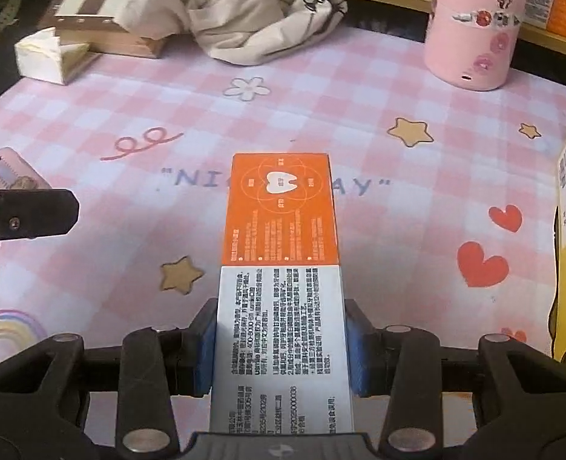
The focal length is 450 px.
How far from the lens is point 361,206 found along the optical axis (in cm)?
28.9

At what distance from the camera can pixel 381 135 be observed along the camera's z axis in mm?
335

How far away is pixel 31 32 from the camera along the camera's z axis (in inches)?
16.26

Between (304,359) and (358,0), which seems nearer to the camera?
(304,359)

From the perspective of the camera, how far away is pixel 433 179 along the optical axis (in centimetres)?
30.5

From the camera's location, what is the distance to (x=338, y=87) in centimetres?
37.7

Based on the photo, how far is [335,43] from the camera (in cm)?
42.7

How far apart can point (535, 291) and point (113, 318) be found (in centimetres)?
24.9

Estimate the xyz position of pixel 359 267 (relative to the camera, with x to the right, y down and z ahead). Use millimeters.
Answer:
(44, 22, 260)

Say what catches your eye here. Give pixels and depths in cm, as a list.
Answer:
- orange-and-white toothpaste box [282, 250]: 13.7 cm

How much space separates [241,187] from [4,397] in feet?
0.354

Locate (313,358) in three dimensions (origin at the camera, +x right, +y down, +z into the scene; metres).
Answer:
(0.008, 0.033, 0.115)

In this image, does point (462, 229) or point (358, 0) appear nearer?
point (462, 229)

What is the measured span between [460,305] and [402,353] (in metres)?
0.176

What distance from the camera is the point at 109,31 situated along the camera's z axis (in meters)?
0.386

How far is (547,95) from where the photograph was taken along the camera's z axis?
375mm

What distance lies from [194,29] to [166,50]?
4.4cm

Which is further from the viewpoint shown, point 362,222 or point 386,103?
point 386,103
